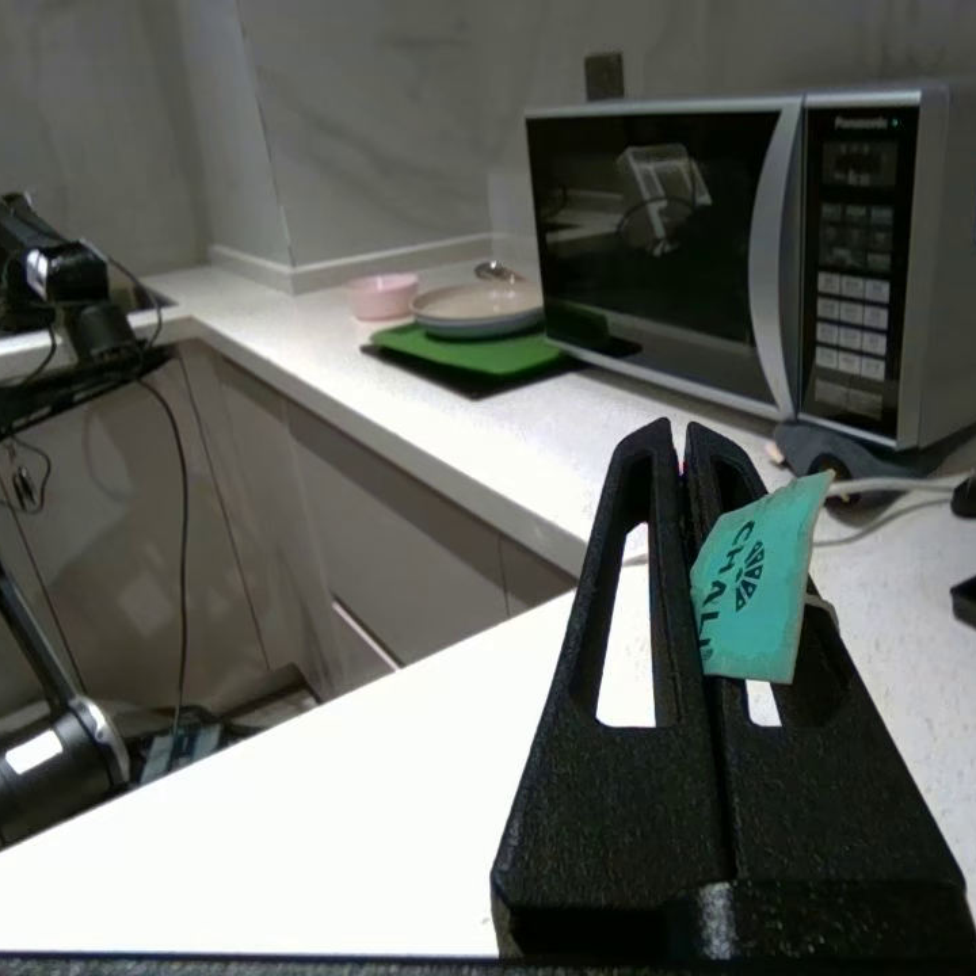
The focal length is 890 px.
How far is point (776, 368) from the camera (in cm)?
72.7
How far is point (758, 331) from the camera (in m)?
0.721
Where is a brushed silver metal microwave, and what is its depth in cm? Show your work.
Position in the image: (827, 255)
Endpoints: (836, 91), (859, 436)
Apparent span = sqrt((859 - 836)**2 + (436 - 91)**2) = 346 px
Physical span ~ 25.5 cm
Distance = focal length * physical span / apparent span = 890 * 25.5 / 346 = 65.6 cm
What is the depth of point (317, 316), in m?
1.346
